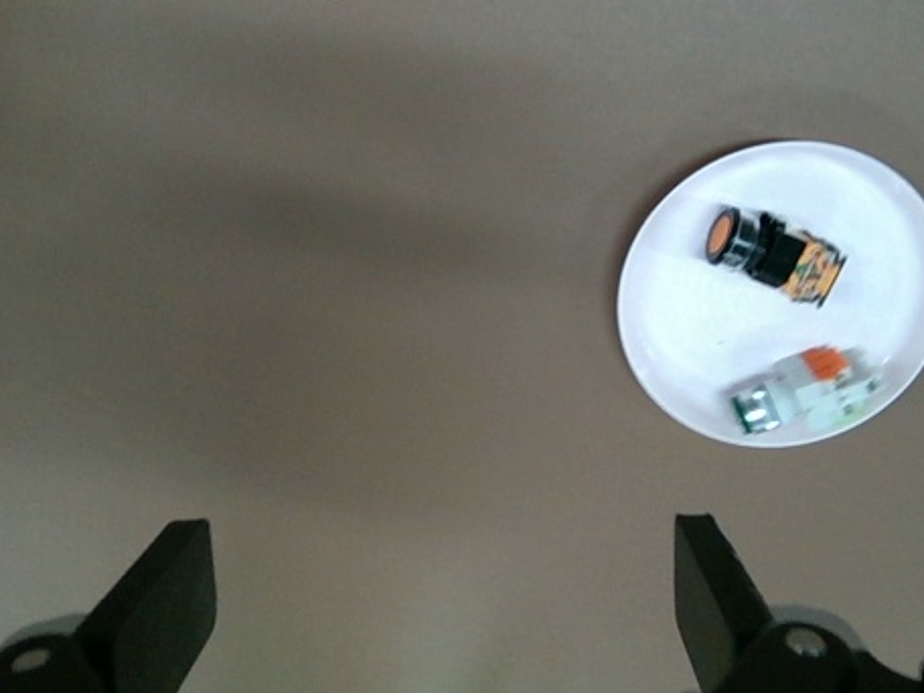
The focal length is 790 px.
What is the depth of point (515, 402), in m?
0.491
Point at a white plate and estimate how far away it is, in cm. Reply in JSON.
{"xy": [704, 329], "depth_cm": 46.7}
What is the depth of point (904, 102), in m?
0.425
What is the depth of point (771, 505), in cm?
50.1
